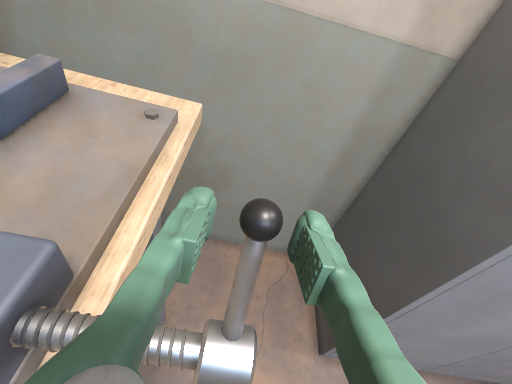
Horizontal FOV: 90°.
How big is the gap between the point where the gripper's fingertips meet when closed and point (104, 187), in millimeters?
170

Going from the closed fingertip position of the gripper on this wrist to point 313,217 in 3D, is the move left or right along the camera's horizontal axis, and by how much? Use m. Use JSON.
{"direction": "right", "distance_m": 0.029}

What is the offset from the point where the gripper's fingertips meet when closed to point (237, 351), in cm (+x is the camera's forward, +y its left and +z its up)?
(0.1, 0.8, -6.7)

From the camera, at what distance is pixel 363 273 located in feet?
2.789

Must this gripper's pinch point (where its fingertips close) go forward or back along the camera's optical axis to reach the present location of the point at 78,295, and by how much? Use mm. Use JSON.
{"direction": "forward", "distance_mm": 51}

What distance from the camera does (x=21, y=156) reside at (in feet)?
0.777

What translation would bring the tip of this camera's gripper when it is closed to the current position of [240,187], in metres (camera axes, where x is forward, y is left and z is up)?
(0.892, 0.060, 0.035)

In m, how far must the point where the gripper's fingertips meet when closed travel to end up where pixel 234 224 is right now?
1.077

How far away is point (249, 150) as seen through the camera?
0.897 m

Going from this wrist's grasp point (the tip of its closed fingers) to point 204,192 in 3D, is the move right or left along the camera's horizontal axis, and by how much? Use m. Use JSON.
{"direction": "left", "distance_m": 0.023}

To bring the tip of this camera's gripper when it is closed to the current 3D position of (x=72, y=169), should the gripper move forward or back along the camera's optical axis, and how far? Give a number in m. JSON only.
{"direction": "forward", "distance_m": 0.105}

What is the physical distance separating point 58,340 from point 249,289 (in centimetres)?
9.9

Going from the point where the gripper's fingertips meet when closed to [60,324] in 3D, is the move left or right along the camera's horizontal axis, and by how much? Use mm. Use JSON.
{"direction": "left", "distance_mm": 99}

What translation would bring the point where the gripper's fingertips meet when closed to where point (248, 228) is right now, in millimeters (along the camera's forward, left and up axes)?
(-17, 2, 1)

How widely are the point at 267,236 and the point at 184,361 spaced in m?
0.084

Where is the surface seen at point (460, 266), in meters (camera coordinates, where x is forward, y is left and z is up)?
(0.525, -0.417, -0.152)

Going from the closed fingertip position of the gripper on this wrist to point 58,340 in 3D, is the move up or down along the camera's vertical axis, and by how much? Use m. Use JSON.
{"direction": "down", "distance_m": 0.058}

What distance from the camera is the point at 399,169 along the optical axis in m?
0.784

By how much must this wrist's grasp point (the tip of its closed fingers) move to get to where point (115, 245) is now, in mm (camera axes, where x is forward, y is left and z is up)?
(86, 119, -29)
